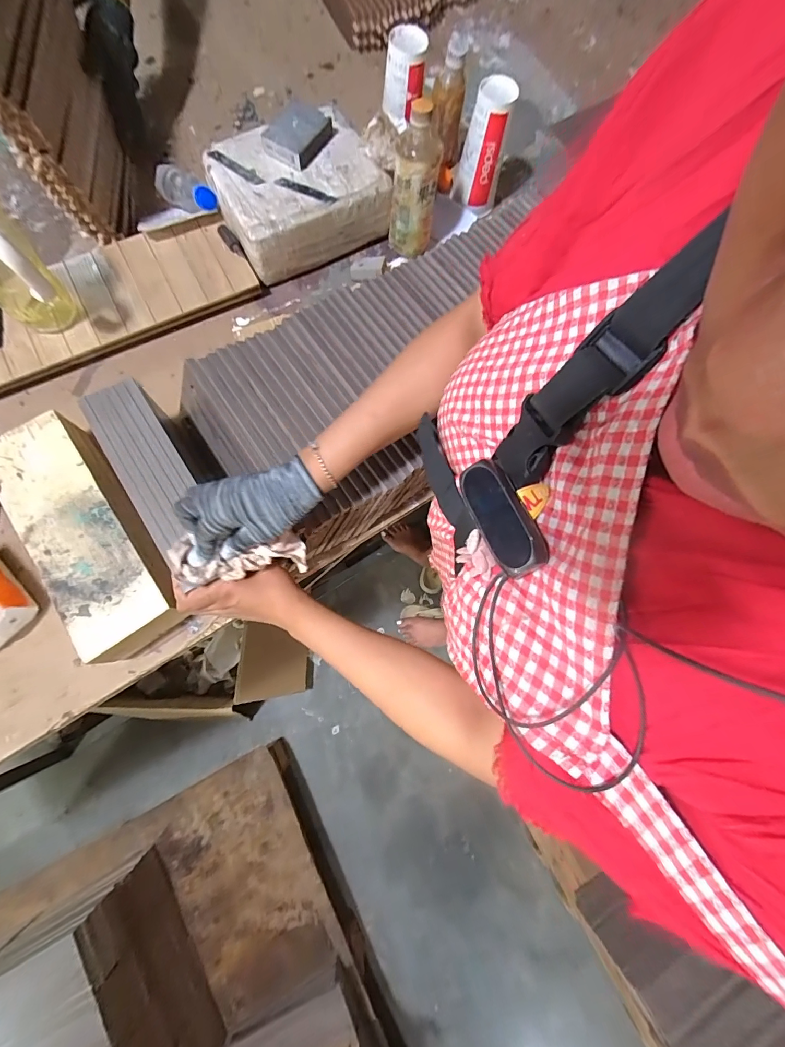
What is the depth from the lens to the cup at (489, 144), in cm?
67.9
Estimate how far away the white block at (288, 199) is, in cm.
67.5
